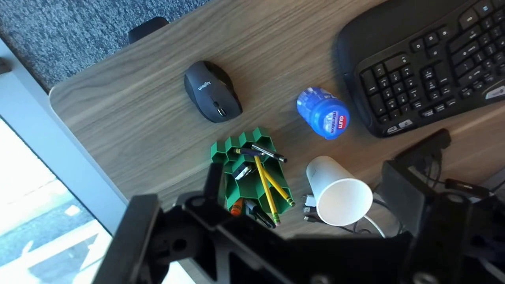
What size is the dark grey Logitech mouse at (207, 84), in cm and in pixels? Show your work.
Physical size ≈ 10.1 cm
Edge pixels: (195, 62), (227, 120)
Apparent size = √((227 − 195)² + (120 − 62)²) = 66 px
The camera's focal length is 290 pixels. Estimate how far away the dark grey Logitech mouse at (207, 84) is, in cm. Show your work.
Depth = focal length × physical size / apparent size = 290 × 10.1 / 66 = 44.4 cm
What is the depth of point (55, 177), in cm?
125.0
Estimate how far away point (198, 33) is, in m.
0.433
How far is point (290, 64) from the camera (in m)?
0.464
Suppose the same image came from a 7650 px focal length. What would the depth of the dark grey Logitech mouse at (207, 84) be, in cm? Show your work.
Depth = focal length × physical size / apparent size = 7650 × 10.1 / 66 = 1170.7 cm
